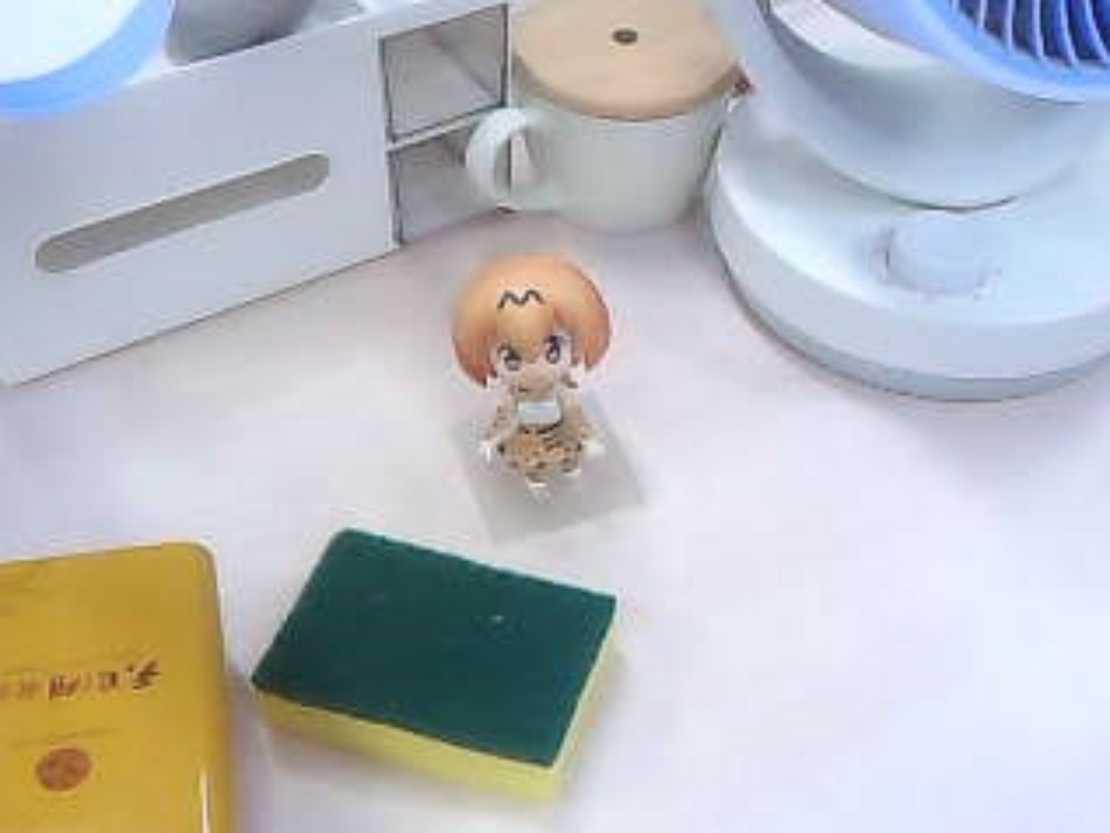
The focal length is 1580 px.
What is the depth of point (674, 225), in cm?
73.8
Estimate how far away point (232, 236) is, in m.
0.655
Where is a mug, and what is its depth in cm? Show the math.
Pixel: (614, 173)
Opposite edges: (467, 170), (708, 161)
Size in the image = sqrt((708 - 467)**2 + (170 - 161)**2) = 241 px
Actual size ~ 10.7 cm
Depth = focal length * actual size / size in the image = 1580 * 10.7 / 241 = 70.1 cm
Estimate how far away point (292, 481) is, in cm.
61.3
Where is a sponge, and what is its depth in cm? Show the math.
Pixel: (435, 663)
Opposite edges: (287, 618), (587, 704)
Size in the image = sqrt((587 - 287)**2 + (704 - 618)**2) = 312 px
Actual size ~ 10.5 cm
Depth = focal length * actual size / size in the image = 1580 * 10.5 / 312 = 53.2 cm
